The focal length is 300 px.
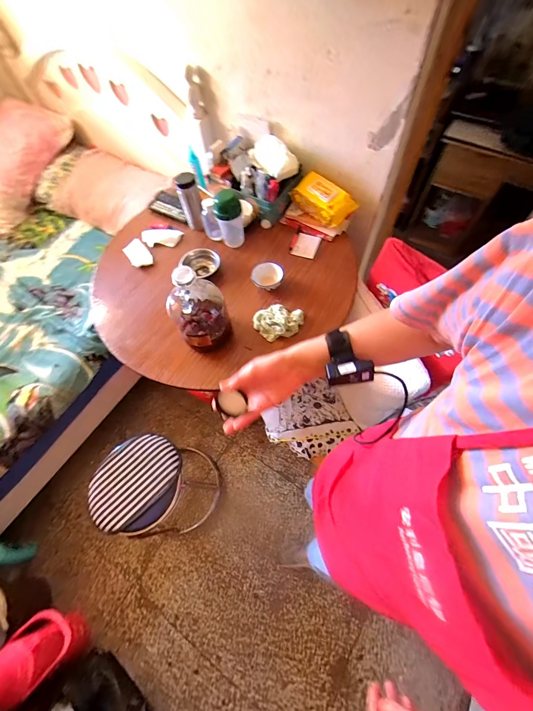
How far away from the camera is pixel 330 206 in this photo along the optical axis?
39.95 inches

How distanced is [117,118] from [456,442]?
174.4 centimetres

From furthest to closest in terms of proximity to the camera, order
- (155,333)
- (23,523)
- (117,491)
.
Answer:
(23,523)
(117,491)
(155,333)

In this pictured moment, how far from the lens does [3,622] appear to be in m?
1.001

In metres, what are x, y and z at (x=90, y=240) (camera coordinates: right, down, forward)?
(-0.858, -0.562, 1.471)

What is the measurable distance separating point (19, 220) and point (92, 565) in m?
1.700

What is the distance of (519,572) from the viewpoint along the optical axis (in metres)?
0.202

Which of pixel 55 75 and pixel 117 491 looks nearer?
pixel 117 491

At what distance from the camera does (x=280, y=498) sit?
1379mm

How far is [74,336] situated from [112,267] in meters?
0.433

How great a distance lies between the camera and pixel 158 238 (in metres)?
1.077

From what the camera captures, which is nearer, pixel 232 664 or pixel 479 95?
pixel 232 664

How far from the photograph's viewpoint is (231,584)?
1254mm

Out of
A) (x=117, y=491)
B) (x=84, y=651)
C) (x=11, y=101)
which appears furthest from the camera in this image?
(x=11, y=101)

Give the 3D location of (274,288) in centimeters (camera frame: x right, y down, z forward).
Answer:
(2.6, -20.6, 92.7)

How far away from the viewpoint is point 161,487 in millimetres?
1002

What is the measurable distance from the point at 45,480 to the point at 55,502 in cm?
11.4

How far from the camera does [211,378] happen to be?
2.728ft

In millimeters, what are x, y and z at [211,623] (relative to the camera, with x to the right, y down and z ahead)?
(-217, 1059, 1194)

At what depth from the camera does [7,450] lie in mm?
1116

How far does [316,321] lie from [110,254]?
72.8 cm

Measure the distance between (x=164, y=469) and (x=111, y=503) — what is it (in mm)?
187

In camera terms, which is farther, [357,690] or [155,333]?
[357,690]
